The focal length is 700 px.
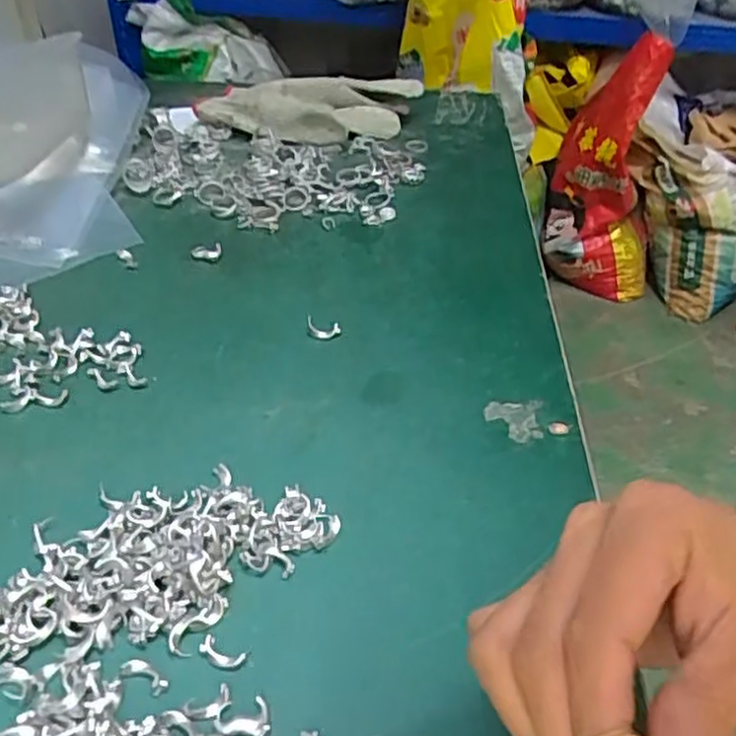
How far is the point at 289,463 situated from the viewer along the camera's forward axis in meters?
0.355

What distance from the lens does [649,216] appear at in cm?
175.9

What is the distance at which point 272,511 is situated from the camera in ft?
1.069

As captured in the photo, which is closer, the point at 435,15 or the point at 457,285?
the point at 457,285

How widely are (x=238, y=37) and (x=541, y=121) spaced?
0.753 m

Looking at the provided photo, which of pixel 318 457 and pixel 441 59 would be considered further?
pixel 441 59

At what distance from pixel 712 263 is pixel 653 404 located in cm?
46.4

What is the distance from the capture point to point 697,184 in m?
1.663

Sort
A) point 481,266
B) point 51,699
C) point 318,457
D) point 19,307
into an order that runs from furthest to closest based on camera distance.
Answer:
point 481,266 > point 19,307 > point 318,457 > point 51,699

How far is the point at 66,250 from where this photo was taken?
0.481 m

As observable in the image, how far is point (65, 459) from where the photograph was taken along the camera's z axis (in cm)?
35.4

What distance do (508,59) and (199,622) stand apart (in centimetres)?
142.2

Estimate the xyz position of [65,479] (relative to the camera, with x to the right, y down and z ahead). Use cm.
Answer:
(-14.7, 5.4, 34.4)

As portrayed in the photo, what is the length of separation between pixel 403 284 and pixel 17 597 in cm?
29.3

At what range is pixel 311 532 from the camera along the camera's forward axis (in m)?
0.320

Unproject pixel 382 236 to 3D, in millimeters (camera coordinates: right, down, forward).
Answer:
(11, -97, 517)

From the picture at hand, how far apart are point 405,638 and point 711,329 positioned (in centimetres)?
173.1

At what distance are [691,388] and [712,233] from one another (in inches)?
16.32

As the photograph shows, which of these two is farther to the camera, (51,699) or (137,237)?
(137,237)

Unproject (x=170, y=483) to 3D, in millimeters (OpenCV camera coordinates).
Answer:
(-95, 56, 338)

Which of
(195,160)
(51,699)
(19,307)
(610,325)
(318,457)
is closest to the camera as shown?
(51,699)

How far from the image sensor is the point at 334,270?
48.2 cm

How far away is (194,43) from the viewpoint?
151.3 cm
